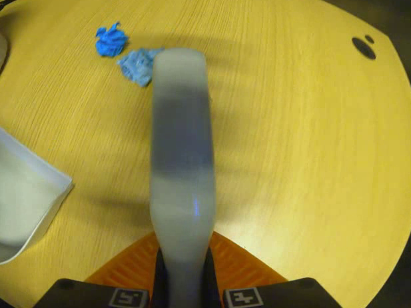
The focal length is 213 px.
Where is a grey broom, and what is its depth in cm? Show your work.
Position in the image: (181, 139)
Endpoints: (151, 216), (214, 216)
Apparent span = 214 - 151 = 63 px
Physical span ≈ 3.1 cm
Depth = focal length × physical span / apparent span = 213 × 3.1 / 63 = 10.5 cm
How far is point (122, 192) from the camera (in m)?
0.18
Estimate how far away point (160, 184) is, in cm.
10.0
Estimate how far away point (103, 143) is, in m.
0.19
